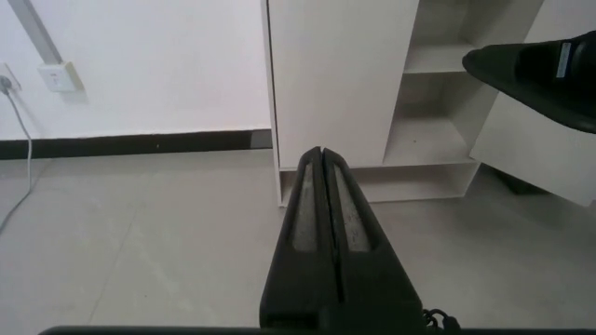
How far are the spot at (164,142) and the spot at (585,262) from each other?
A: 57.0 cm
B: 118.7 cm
B
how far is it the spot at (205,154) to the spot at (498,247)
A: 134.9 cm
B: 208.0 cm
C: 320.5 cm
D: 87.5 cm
D
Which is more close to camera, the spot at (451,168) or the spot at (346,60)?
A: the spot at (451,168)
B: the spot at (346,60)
B
